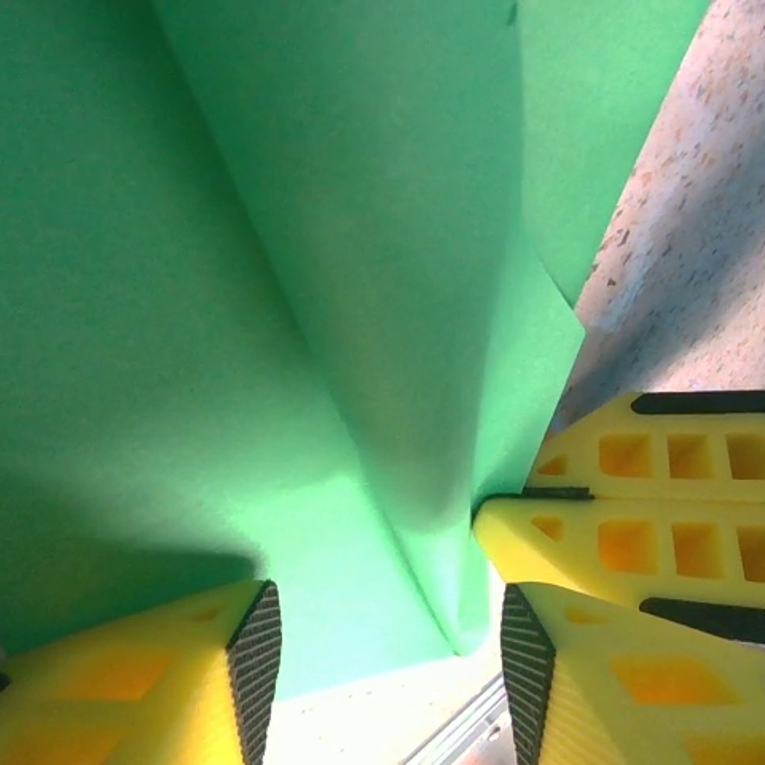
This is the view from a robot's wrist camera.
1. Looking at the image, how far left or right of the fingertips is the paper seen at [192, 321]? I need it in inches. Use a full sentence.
The sideways correction needed to align the end effector with the paper seen at [192, 321] is 0.7 in left.
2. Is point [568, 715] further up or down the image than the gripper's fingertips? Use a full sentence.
Point [568, 715] is further down in the image.
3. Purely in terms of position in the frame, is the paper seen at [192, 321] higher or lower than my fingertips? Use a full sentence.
The paper seen at [192, 321] is higher in the frame.
